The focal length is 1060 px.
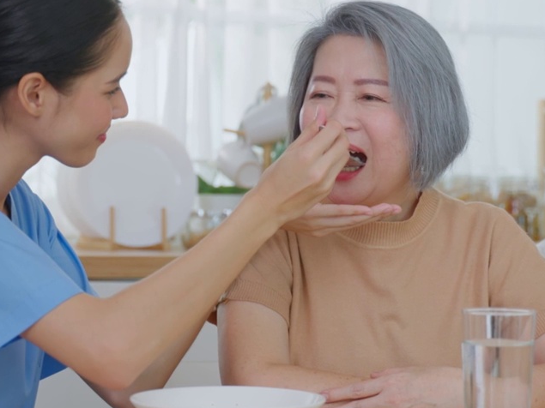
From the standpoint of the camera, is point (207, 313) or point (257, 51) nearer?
point (207, 313)

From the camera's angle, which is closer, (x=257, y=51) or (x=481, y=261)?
(x=481, y=261)

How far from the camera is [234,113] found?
4.22 meters

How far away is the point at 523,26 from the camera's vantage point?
15.4ft

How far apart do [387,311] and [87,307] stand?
549 millimetres

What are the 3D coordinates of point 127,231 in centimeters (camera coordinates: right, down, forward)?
(-39, 7, 287)

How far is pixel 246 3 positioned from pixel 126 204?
1.62 m

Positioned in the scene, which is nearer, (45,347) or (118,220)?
(45,347)

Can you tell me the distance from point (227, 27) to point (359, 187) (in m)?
2.72

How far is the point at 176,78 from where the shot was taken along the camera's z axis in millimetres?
4116

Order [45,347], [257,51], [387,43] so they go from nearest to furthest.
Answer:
[45,347] < [387,43] < [257,51]

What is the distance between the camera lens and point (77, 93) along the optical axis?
1412mm

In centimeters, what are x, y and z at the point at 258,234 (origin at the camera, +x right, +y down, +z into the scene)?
(-2, 4, 134)

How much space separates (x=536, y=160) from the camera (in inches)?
184

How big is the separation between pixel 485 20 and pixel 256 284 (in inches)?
131

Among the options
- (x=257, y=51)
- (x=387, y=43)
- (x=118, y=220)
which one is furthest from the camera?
(x=257, y=51)

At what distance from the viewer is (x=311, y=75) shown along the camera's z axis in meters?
1.71

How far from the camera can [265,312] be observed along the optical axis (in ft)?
5.16

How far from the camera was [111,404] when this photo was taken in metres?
1.58

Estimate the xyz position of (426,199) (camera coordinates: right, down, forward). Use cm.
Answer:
(25, -1, 171)

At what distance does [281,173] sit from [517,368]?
458 mm

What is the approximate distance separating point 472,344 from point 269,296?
0.59m

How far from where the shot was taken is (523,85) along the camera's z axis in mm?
4683
